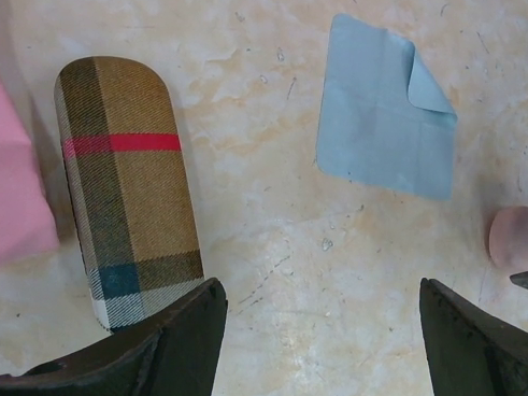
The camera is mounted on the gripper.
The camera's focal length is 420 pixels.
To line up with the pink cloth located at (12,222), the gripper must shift left.
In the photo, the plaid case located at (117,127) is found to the left of the gripper.
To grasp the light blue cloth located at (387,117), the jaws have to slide right.
